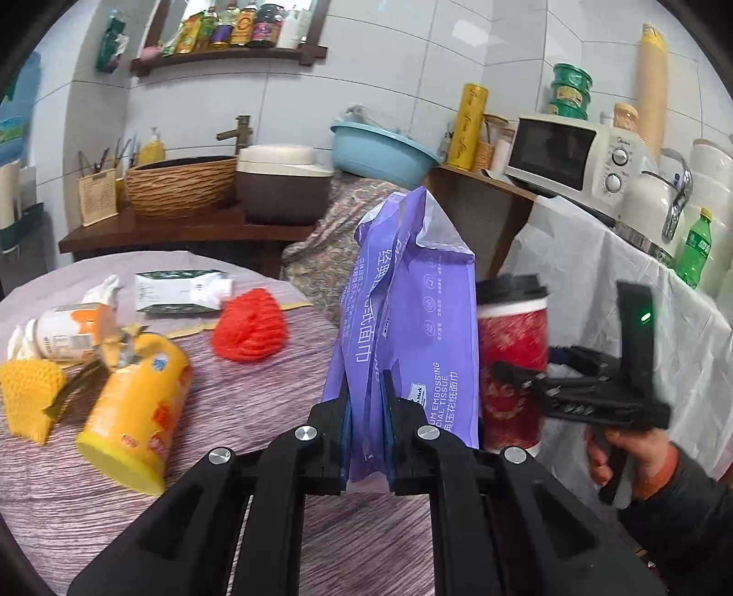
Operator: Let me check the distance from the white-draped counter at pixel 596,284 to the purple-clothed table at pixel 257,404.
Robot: 61 cm.
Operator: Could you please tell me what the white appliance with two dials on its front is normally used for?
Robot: It is a microwave, normally used for heating or cooking food.
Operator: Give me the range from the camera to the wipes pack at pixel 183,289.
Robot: 27 cm.
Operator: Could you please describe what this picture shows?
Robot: A black gripper holds a purple tissue pack over a cloth-covered table with assorted items, while a hand on the right holds another black gripper by a red cup, in a tiled room with a microwave and basins.
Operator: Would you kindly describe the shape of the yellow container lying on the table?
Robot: It is shaped like a cylinder.
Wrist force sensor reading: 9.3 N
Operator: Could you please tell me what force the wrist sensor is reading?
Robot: 9.3 N
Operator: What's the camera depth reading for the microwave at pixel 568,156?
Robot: 53 cm.
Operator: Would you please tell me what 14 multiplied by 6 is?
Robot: It is 84.
